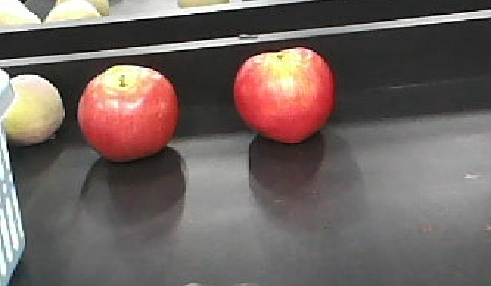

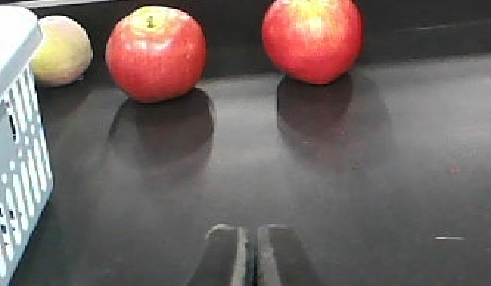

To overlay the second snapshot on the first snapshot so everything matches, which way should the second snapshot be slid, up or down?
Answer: down
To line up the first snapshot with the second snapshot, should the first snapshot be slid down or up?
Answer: up
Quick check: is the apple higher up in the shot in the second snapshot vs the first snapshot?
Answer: yes
